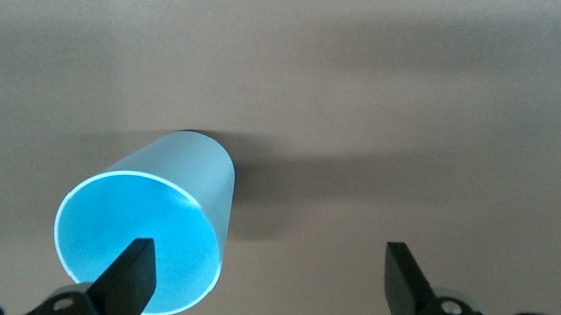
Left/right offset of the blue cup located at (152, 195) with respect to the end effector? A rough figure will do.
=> Should be 3 in left.
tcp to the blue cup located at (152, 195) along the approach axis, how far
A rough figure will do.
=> I'd say 3 in.
